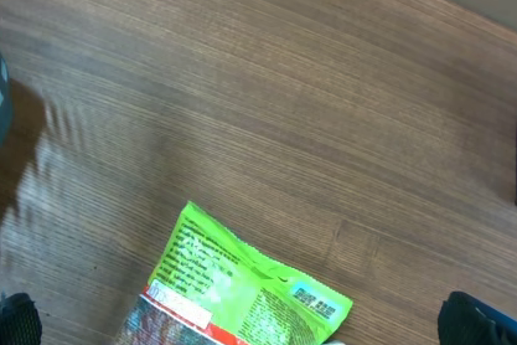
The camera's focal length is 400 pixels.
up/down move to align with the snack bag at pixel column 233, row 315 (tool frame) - down 13.2 centimetres
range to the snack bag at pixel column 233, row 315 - 27.0 centimetres
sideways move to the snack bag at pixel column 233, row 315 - left 0.4 centimetres
